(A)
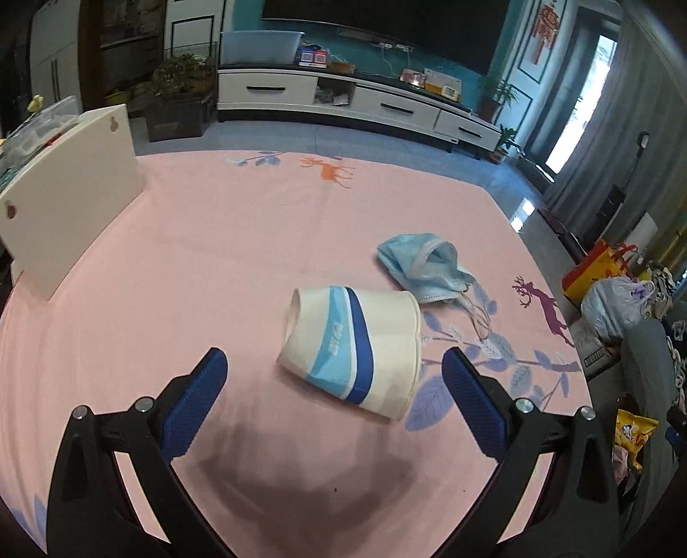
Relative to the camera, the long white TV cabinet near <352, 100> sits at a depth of 55.2 inches.
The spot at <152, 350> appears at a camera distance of 6.0 inches.
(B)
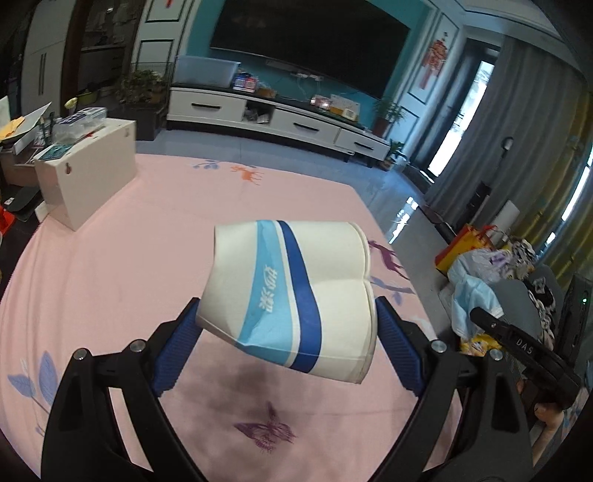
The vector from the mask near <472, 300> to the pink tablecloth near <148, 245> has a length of 16.1 inches.
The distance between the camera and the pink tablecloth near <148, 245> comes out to 10.8 inches.
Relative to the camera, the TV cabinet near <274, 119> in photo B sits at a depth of 66.2 inches.
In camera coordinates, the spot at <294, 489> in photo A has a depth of 4.7 inches.
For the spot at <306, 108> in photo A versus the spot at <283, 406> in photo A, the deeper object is the spot at <306, 108> in photo A.
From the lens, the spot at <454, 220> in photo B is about 70.8 inches away.
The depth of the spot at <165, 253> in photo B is 10.9 inches.
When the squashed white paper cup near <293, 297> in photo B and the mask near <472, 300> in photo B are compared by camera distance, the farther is the mask.
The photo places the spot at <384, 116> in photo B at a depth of 79.6 inches.
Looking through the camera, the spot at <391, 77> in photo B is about 68.5 inches away.
